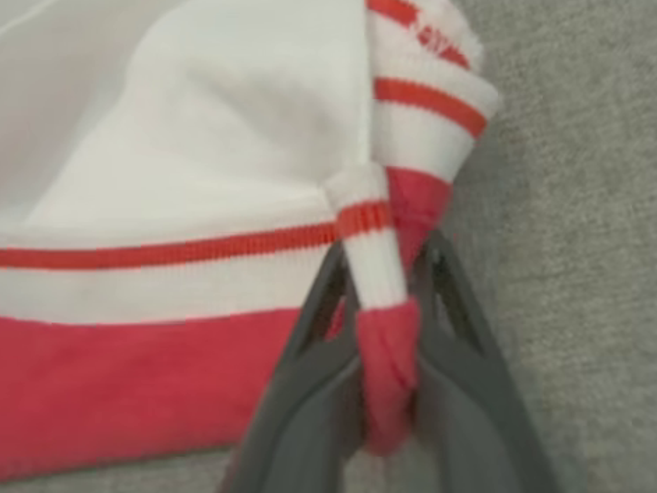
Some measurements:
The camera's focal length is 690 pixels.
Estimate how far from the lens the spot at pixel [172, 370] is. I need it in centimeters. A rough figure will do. It's roughly 12 cm from the lens.
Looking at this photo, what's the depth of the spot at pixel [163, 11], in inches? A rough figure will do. Around 6 in.
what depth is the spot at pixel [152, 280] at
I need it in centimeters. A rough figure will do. Looks like 13 cm.
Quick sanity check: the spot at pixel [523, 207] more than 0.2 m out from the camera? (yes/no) No.
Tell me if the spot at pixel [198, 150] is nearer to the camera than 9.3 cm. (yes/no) No.
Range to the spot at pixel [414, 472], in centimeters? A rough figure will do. 11 cm, roughly.
